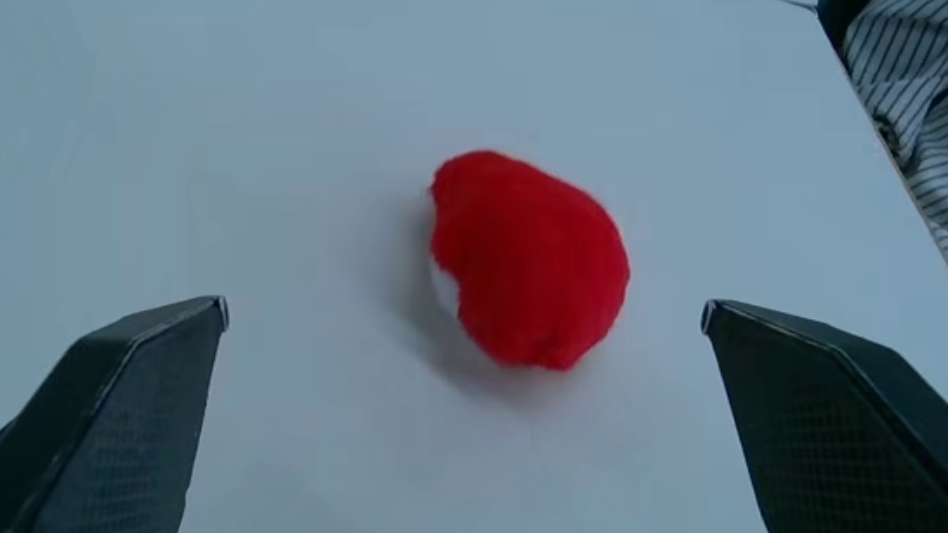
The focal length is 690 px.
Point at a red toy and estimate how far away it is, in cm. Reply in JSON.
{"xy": [532, 259], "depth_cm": 17.0}
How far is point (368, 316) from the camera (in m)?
0.195
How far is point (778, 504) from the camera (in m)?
0.082
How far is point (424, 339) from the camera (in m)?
0.195
